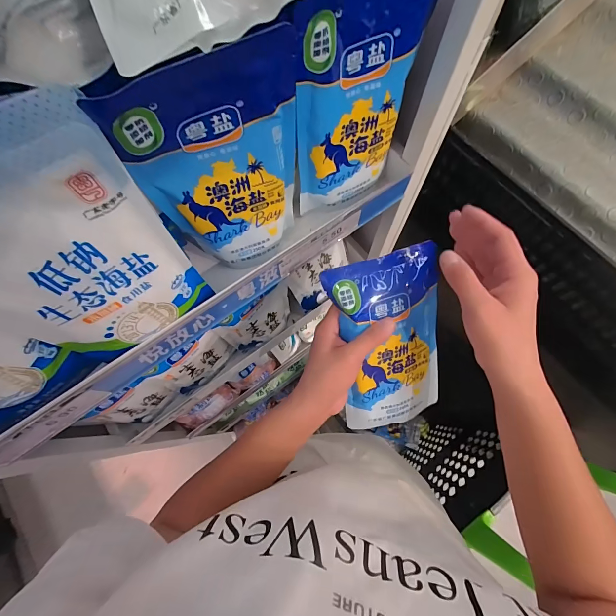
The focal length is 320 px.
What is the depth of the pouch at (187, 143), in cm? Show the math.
Edge pixels: (249, 34), (249, 261)
Physical size ≈ 17.0 cm
Apparent size = 261 - 34 = 227 px
Depth = focal length × physical size / apparent size = 320 × 17.0 / 227 = 24.0 cm
